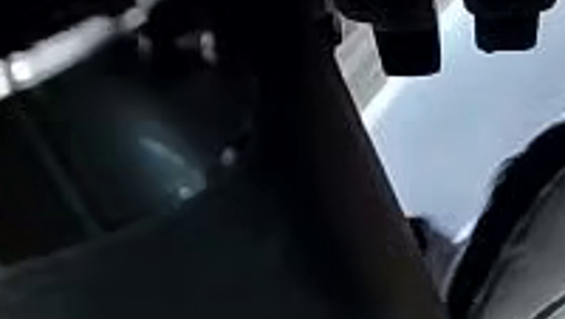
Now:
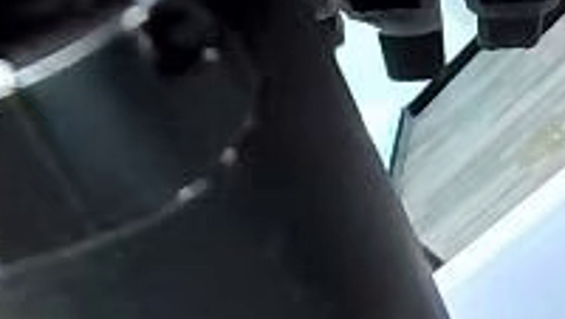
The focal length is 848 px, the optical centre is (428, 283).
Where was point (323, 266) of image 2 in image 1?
on the gripper
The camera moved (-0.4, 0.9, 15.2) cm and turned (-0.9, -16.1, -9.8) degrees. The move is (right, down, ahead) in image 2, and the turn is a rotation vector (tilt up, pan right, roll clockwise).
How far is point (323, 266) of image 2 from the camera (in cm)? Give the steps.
Same point in image 1: it moves with the camera, so can't triangulate
Depth by eye ≈ 6.8 cm
